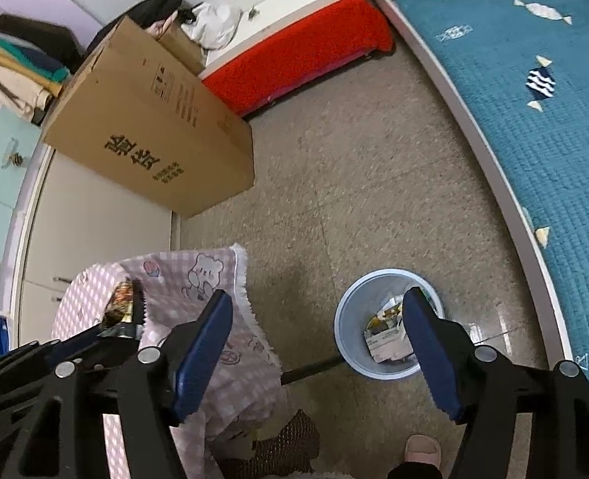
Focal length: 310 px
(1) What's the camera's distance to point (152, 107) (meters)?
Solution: about 0.853 meters
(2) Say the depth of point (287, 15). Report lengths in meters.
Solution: about 0.969 meters
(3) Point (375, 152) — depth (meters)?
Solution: about 1.059 meters
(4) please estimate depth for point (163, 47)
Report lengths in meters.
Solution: about 0.977 meters
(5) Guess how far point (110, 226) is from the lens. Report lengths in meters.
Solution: about 1.092 meters
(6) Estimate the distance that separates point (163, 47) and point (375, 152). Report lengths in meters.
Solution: about 0.927 meters
